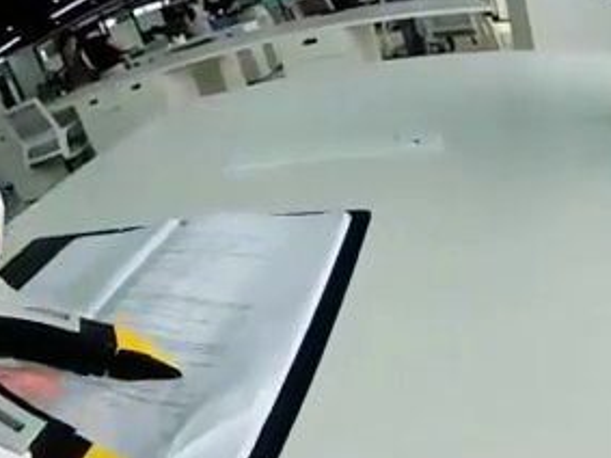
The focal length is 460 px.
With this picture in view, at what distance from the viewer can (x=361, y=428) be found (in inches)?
8.61

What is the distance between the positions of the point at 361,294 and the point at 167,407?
0.15m

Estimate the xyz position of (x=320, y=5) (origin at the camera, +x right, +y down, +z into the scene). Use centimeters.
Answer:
(26.8, -209.9, 398.0)

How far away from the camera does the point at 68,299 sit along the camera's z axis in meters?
0.39

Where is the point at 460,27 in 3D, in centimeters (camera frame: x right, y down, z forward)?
(153.1, -183.9, 375.8)

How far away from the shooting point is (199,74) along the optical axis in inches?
120.83

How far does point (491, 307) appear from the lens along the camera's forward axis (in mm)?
276

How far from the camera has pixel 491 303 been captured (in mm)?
280

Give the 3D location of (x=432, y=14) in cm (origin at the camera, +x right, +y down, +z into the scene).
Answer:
(75.0, -114.2, 221.0)

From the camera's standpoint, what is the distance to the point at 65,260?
1.581ft

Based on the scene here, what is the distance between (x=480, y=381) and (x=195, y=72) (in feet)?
10.34

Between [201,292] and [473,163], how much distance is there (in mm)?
314

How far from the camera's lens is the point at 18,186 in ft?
10.99

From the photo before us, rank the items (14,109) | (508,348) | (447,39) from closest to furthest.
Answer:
(508,348) < (14,109) < (447,39)

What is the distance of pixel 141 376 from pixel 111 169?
658 millimetres

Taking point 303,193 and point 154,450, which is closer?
point 154,450

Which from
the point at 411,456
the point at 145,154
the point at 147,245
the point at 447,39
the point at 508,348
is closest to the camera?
the point at 411,456

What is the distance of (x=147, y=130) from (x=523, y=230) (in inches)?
36.04

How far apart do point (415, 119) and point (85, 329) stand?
20.75 inches

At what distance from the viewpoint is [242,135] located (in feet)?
2.46

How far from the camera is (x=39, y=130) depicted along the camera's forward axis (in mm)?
3010

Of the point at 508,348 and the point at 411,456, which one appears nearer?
the point at 411,456

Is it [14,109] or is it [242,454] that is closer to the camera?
[242,454]
